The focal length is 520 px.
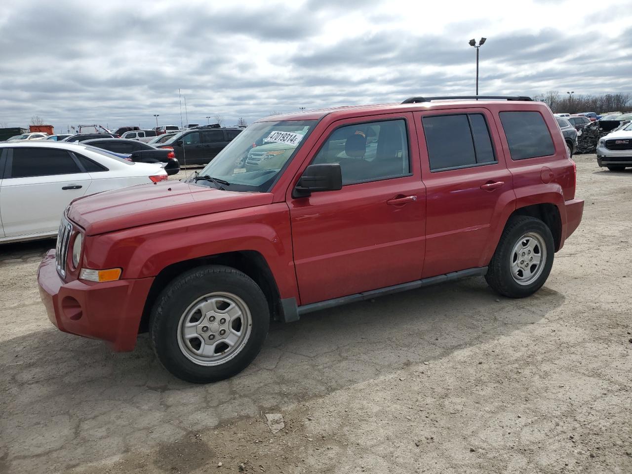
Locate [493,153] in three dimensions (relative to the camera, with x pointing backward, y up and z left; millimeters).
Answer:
(-4730, 754, -1608)

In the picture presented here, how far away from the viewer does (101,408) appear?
343cm

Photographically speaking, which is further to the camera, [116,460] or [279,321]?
[279,321]

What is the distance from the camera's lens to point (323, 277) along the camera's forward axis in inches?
156

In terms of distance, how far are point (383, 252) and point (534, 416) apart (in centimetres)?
161

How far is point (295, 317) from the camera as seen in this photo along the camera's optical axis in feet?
12.7

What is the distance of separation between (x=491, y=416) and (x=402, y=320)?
162 centimetres

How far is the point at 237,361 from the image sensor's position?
3.71m

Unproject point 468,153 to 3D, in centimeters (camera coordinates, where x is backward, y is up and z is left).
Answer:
(-462, 74, -135)

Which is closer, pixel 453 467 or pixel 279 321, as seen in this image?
pixel 453 467

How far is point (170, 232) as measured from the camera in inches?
133

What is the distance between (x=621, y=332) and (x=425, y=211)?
1.87 m

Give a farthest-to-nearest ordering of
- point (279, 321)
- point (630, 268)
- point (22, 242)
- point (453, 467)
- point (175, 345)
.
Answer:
point (22, 242) > point (630, 268) > point (279, 321) > point (175, 345) > point (453, 467)

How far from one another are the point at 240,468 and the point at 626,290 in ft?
14.2

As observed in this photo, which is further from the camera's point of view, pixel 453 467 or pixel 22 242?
pixel 22 242

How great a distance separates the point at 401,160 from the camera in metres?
4.30

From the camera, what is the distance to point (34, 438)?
10.2 feet

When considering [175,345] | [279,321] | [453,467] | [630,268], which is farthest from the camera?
[630,268]

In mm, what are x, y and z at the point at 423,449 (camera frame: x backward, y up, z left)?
(-2869, -1168, -590)

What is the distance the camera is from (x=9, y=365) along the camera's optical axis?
4.09m

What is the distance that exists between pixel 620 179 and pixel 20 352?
47.4 feet

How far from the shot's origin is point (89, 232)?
11.0ft

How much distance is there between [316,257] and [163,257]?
112 cm
